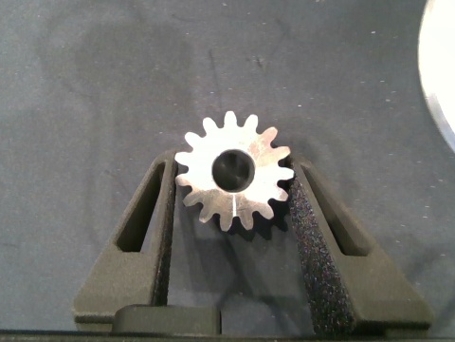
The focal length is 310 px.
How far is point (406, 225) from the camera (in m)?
0.131
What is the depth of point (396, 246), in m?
0.131
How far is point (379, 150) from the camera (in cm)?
13.1
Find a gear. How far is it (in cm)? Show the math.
Location: (233, 176)
Opposite edges: (188, 171), (293, 171)
Span in pixels = 293 - 188 = 105 px
Actual span ~ 3.8 cm
Depth = focal length * actual span / span in pixels = 310 * 3.8 / 105 = 11.2 cm
